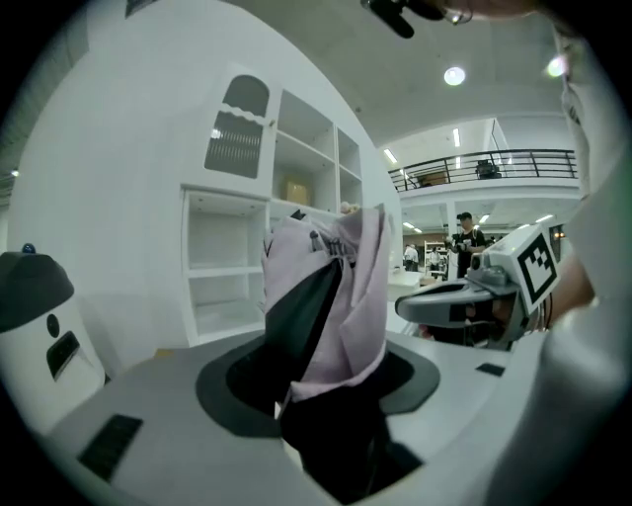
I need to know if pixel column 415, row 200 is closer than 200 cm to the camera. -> No.
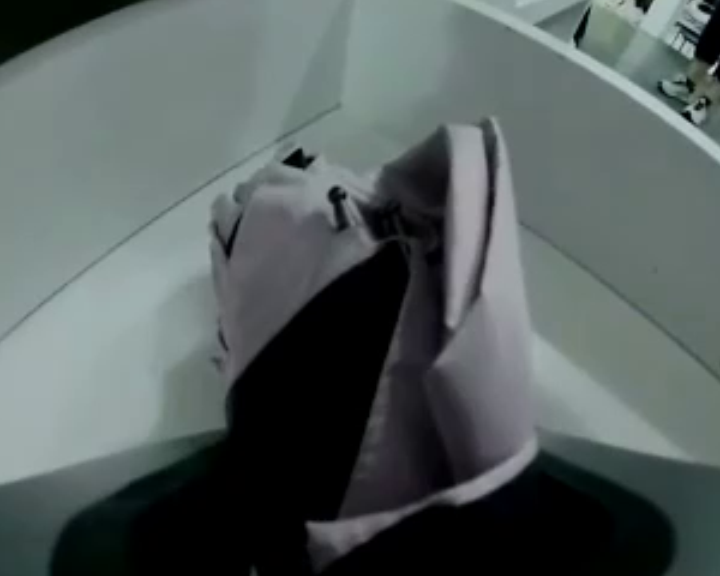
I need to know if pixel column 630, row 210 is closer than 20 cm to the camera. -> Yes.
